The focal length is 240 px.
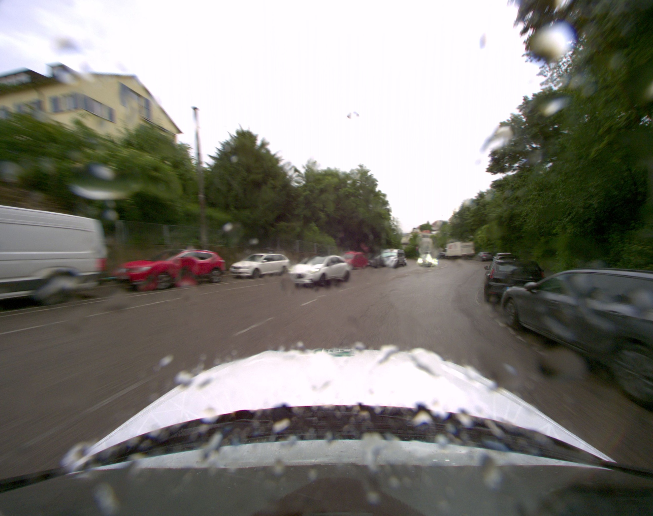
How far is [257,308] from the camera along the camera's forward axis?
669 cm

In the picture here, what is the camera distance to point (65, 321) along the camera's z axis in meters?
5.17

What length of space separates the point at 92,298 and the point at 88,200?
808 centimetres

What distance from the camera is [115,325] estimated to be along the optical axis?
495 cm

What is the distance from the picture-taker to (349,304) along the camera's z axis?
7.38 m

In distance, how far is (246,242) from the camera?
20541 mm

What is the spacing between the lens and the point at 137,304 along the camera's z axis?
695cm

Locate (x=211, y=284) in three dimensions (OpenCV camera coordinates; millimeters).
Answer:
(-5461, 1265, 11133)

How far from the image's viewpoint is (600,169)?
27.4 ft

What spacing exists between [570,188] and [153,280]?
15886mm

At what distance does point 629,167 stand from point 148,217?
896 inches

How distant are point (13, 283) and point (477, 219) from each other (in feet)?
203

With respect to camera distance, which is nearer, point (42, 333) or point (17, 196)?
point (42, 333)

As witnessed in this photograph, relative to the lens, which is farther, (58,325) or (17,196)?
(17,196)

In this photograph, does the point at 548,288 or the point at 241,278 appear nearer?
the point at 548,288

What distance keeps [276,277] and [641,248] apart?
1444cm

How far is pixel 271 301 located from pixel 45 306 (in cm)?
589

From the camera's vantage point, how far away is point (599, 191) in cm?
761

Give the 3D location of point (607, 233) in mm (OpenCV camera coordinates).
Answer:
(9606, -785, 8479)

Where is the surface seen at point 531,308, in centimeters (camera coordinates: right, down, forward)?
(384, 97, 469)

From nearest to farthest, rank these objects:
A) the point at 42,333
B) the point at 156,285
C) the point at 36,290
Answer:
the point at 42,333, the point at 36,290, the point at 156,285

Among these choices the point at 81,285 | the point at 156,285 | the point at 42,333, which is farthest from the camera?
the point at 156,285

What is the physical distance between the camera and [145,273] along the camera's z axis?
9.10m
